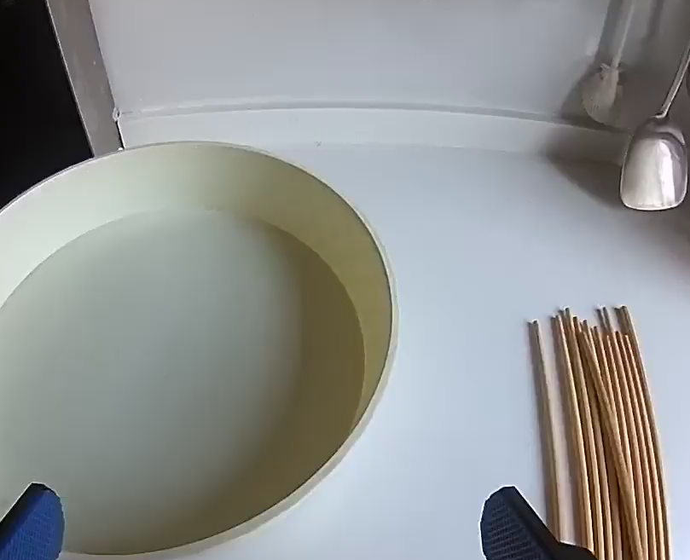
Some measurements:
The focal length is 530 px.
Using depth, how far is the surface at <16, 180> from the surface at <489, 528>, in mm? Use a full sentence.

Measured point to point, the surface at <16, 180> and the surface at <489, 528> are 460 mm apart.

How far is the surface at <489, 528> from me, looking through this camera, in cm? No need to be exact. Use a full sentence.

The estimated depth of the surface at <489, 528> from the camera is 10 cm.

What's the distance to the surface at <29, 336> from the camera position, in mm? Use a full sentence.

The surface at <29, 336> appears at a camera distance of 304 mm.

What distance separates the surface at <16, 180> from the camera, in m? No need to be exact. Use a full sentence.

The surface at <16, 180> has a depth from the camera of 0.40 m.

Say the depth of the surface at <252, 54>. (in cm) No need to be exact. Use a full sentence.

Relative to the camera, the surface at <252, 54> sits at a depth of 43 cm.

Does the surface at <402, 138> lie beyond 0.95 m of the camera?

nope

